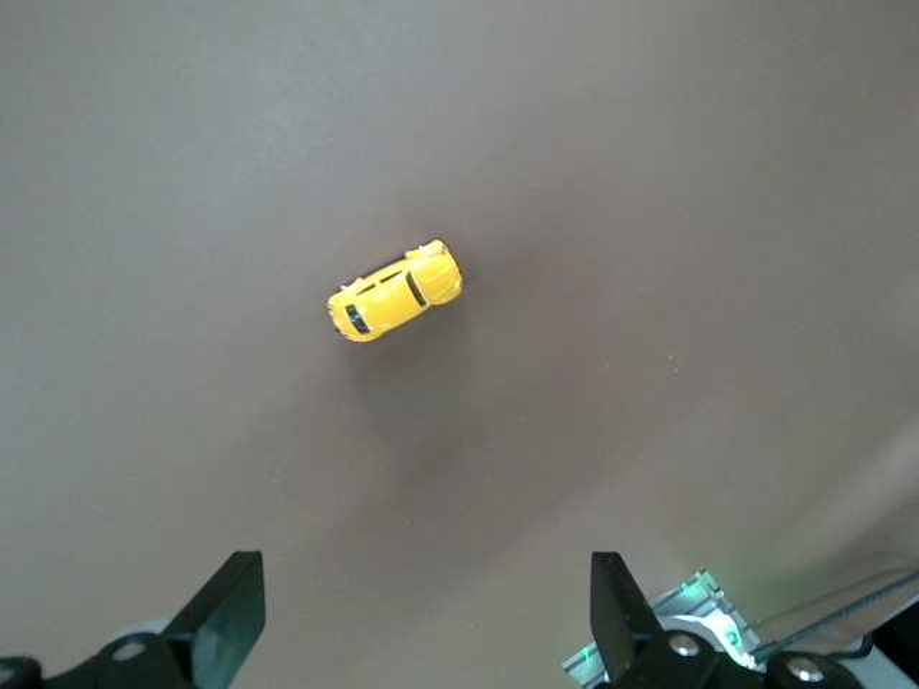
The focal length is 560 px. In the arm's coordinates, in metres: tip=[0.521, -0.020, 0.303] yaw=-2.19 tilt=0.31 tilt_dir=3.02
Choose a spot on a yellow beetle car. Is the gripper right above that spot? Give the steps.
Yellow beetle car: at (420, 280)
Going straight down, the gripper lands at: (394, 308)
Offset right in the picture ~ 0.021 m
Offset up in the picture ~ 0.019 m
Picture right, in the arm's axes = (cos(yaw), sin(yaw)) = (cos(-2.19), sin(-2.19)) = (-0.580, -0.814)
Picture up, in the arm's axes = (-sin(yaw), cos(yaw)) = (0.814, -0.580)
Move = offset right * picture right + offset up * picture up = 0.021 * (-0.580, -0.814) + 0.019 * (0.814, -0.580) = (0.003, -0.028) m
Target = tip + move = (0.521, -0.020) + (0.003, -0.028) = (0.524, -0.048) m
Length of the move = sqrt(0.003**2 + (-0.028)**2) = 0.028 m
Lined up (within 0.02 m)? 0.028 >= 0.02, so no
